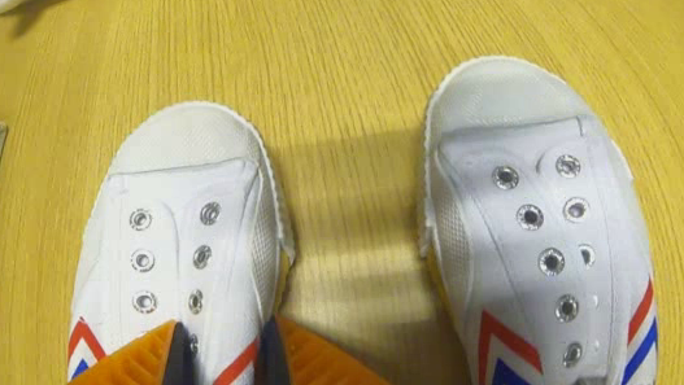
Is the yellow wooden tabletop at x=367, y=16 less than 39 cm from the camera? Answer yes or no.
Yes.
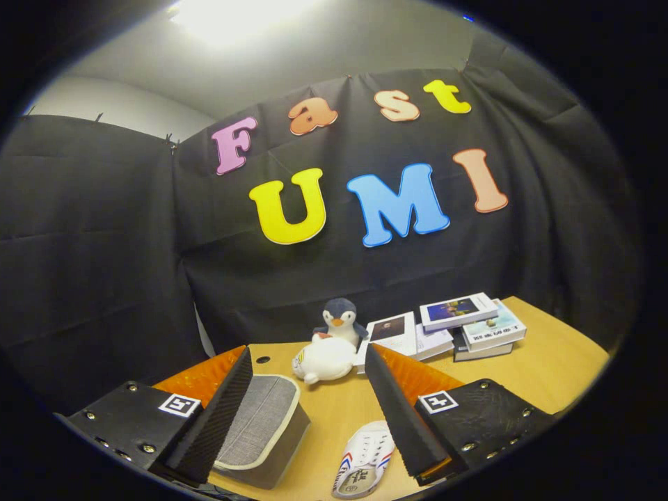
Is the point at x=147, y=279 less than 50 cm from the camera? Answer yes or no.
No.
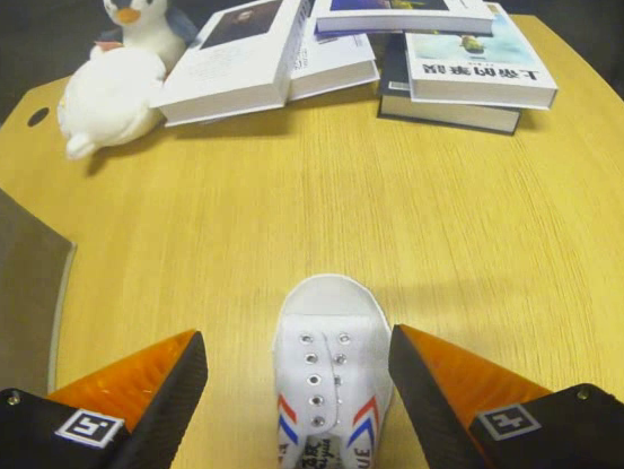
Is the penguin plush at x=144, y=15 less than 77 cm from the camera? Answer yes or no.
Yes.
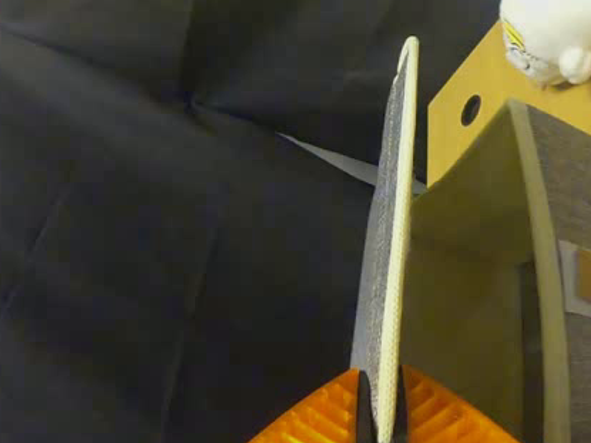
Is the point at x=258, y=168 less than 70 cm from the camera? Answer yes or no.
No.
